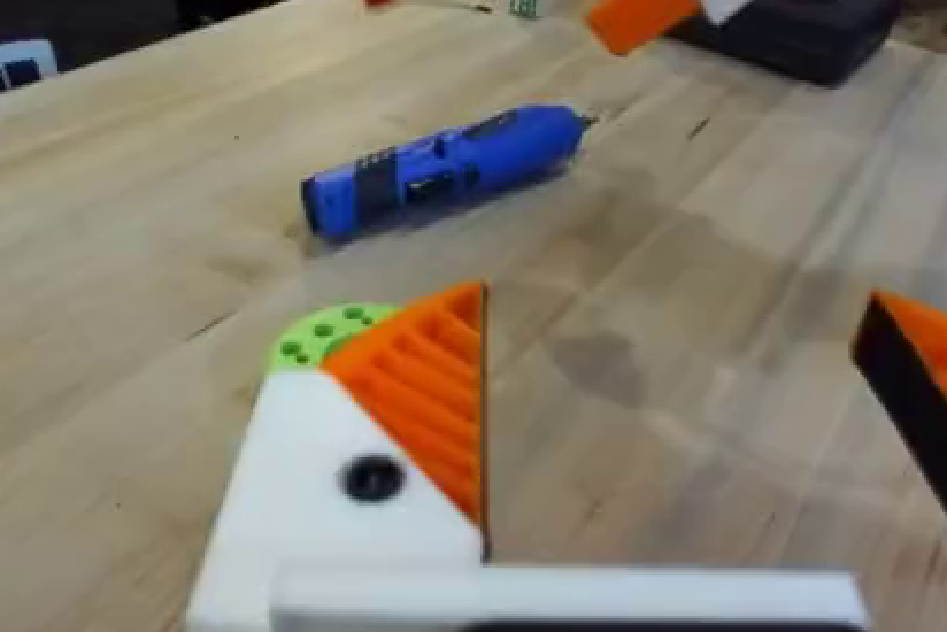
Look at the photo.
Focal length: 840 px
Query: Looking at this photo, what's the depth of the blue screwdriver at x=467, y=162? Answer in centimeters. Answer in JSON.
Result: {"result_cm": 51.6}
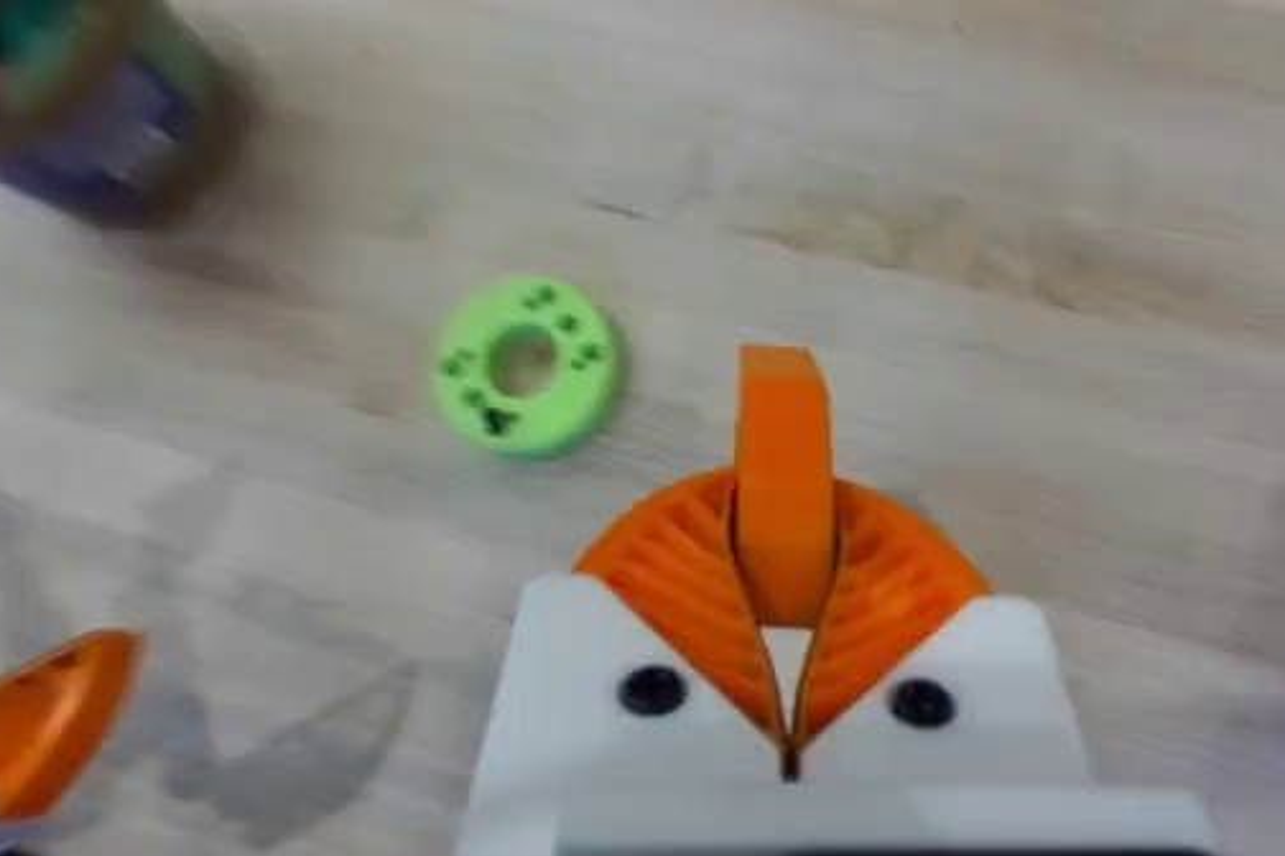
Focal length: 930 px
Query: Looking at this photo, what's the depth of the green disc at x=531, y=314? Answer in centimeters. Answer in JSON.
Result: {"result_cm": 45.2}
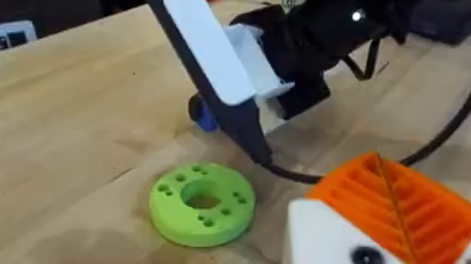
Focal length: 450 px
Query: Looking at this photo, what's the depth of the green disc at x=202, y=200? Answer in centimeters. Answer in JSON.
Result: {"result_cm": 40.0}
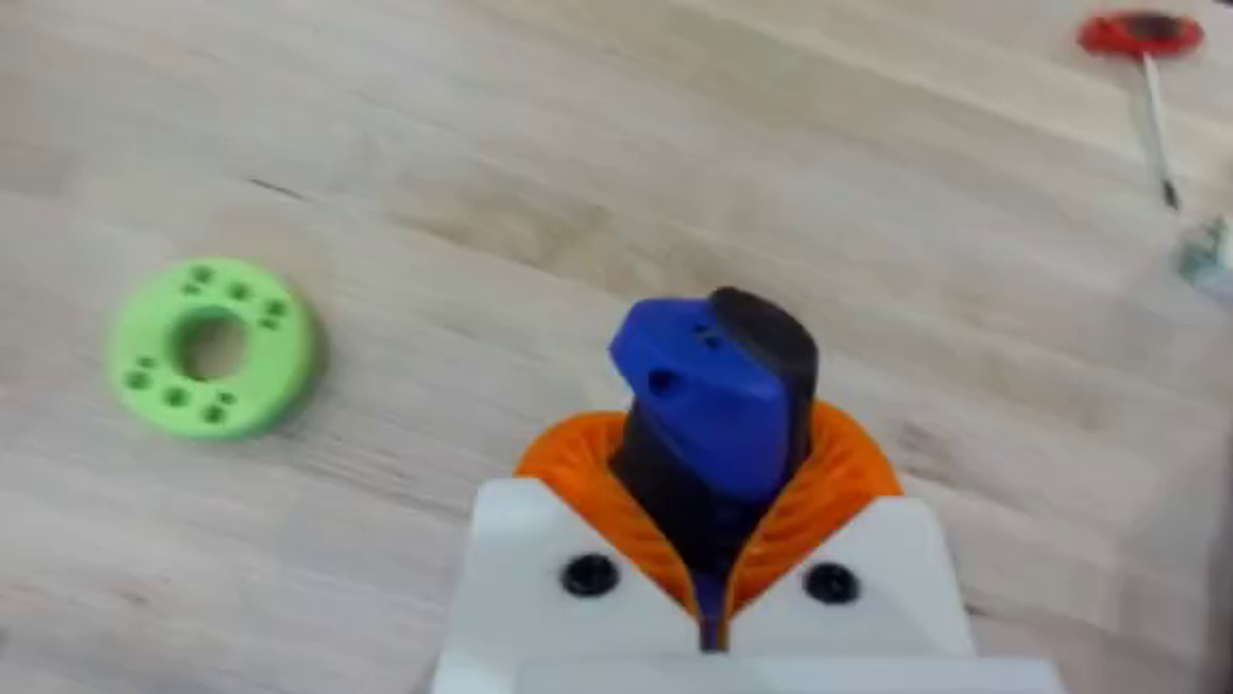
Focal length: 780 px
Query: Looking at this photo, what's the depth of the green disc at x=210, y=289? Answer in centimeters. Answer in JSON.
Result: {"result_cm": 37.8}
